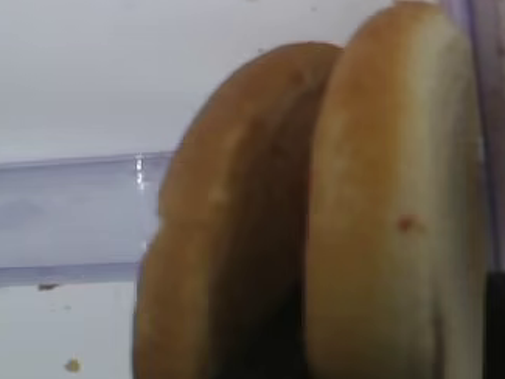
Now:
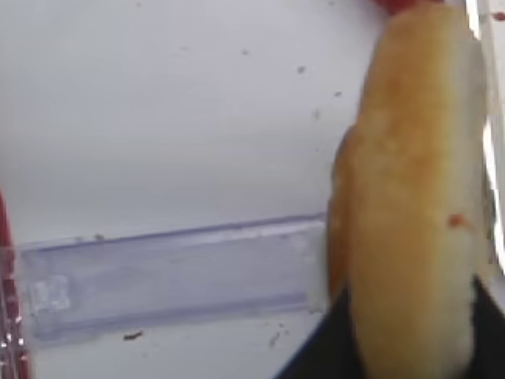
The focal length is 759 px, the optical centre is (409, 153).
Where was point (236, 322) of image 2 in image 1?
hidden
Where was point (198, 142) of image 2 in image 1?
[82, 32]
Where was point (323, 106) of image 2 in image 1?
out of view
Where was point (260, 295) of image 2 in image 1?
hidden
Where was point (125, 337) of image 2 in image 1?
[40, 287]
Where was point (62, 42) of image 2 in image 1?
out of view
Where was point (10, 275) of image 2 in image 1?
out of view
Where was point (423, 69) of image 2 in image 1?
moved
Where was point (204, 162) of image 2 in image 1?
[97, 63]
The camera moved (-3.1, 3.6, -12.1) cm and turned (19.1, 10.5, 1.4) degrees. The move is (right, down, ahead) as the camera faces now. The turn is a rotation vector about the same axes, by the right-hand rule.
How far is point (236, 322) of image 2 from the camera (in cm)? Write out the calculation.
Same point in image 1: hidden, so can't triangulate
Depth by eye: about 29.0 cm
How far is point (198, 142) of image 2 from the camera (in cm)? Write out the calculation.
Same point in image 1: (82, 32)
Lens distortion: small
With the camera's turn undone = (82, 32) rotated by (-19.1, -10.5, -1.4) degrees = (-102, 300)
Parallax in x = -102 - 198 = -300 px
Pixels from centre = -102 - 409 = -511 px
Depth = (focal length * move right - pixels from centre * move ahead) / parallax = (759 * (-3.1) - (-511) * (-12.1)) / (-300) = (-2352.9 - 6183.1) / (-300) = -8536 / (-300) = 28.5 cm
